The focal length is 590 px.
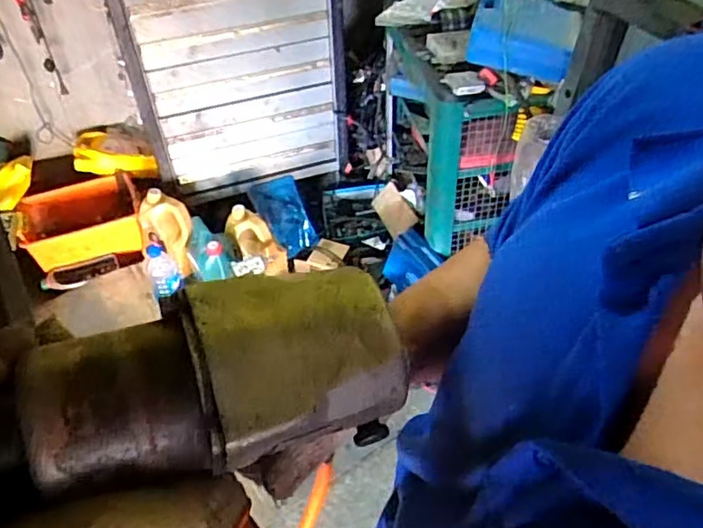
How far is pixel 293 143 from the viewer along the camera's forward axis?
2215 mm

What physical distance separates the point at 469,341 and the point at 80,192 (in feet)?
6.844

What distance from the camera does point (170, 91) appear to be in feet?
6.136

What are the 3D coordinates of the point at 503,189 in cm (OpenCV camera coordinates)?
(45.5, -22.3, 176.1)

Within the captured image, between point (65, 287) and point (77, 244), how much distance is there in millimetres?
155

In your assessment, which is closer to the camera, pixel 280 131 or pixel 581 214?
pixel 581 214

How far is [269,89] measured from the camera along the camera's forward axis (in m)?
2.044

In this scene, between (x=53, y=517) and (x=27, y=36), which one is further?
(x=27, y=36)

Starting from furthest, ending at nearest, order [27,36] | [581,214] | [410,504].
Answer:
[27,36] > [410,504] > [581,214]

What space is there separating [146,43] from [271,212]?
2.424ft

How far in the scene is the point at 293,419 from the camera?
0.215 metres

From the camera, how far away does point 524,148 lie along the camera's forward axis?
144.8 cm

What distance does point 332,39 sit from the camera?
205.7 centimetres

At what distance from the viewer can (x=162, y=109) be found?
1.887 metres

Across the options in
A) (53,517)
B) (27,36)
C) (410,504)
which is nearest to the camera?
(53,517)

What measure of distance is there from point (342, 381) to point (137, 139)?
2320 millimetres

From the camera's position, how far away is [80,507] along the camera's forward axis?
0.663ft

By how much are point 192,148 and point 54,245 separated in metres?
0.568

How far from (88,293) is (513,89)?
1473 millimetres

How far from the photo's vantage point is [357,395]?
0.230 metres

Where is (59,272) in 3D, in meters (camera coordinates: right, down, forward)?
(-0.998, 0.029, 2.011)

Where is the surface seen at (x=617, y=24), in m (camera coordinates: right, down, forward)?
(0.590, -0.530, 1.305)

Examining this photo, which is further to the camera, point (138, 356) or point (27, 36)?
point (27, 36)
